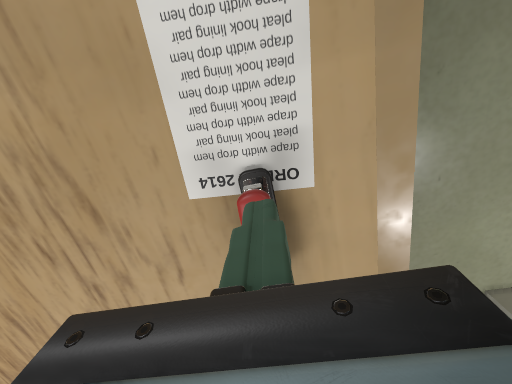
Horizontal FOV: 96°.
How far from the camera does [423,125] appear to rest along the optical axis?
3.394 feet

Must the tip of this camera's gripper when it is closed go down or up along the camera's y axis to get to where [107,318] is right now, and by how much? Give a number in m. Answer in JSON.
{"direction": "down", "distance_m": 0.022}

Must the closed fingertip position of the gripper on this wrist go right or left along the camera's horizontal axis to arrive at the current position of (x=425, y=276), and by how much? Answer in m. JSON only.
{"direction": "right", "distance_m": 0.037}

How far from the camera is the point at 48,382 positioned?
0.172 feet

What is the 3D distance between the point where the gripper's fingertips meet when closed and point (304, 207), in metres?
0.136

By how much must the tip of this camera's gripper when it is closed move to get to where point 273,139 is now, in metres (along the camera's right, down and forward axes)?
(0.015, -0.071, 0.094)

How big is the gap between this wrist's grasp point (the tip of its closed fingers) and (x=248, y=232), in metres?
0.039

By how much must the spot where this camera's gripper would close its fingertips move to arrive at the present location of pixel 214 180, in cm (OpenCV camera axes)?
(-5.3, -2.8, 11.5)

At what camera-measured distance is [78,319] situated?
0.068 metres

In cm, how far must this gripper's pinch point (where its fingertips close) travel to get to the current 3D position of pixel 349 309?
10.2

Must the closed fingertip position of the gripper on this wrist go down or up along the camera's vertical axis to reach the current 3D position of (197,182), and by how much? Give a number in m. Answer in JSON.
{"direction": "up", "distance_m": 0.025}

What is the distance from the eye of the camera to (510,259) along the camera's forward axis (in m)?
1.301

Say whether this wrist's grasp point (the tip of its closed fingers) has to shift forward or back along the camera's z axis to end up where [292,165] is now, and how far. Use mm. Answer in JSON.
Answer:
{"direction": "forward", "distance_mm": 104}

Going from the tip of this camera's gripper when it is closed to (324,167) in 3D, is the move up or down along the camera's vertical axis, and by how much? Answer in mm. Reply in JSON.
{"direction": "up", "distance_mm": 42}

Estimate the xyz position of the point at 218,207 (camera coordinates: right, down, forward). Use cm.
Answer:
(-4.6, 1.9, 28.1)

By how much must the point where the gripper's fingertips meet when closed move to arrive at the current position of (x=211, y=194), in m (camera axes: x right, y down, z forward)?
(-0.058, -0.011, 0.123)

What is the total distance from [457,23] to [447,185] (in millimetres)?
693

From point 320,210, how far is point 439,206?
1264 mm

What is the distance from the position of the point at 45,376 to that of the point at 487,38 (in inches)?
56.24

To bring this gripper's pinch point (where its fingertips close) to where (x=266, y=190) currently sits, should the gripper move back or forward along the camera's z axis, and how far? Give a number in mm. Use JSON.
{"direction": "forward", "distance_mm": 108}
